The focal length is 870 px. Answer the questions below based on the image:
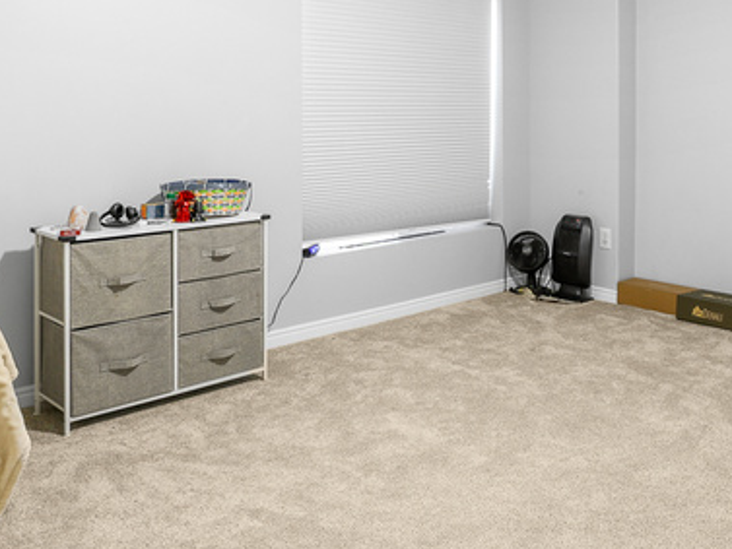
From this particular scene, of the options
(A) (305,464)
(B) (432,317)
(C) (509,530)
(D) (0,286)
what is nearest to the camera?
(C) (509,530)

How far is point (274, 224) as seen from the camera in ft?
14.8

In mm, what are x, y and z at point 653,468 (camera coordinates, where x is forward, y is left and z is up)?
(2996, -973, -637)

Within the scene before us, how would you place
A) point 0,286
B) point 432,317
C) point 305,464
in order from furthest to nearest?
point 432,317, point 0,286, point 305,464

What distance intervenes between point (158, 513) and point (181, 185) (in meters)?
1.74

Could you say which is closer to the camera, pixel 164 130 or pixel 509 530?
pixel 509 530

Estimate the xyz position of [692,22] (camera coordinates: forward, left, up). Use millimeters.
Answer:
(4903, -1923, 1489)

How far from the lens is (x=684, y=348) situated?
4.37 metres

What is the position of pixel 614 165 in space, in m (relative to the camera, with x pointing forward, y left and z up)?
(5.24, -1.53, 0.68)

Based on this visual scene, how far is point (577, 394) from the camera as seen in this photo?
3.75 meters

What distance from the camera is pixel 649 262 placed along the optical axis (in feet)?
17.7

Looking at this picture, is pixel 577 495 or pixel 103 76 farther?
pixel 103 76

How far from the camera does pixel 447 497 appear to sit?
2.81 metres

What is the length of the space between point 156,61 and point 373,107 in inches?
54.5

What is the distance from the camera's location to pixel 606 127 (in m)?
5.24

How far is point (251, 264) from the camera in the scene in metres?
3.88

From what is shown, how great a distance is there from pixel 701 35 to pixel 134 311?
351 cm

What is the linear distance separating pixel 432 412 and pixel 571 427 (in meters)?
0.55

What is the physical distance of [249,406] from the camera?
3690mm

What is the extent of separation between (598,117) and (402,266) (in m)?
1.54

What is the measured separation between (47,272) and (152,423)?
0.72m

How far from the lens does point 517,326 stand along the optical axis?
486cm

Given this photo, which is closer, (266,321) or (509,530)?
(509,530)
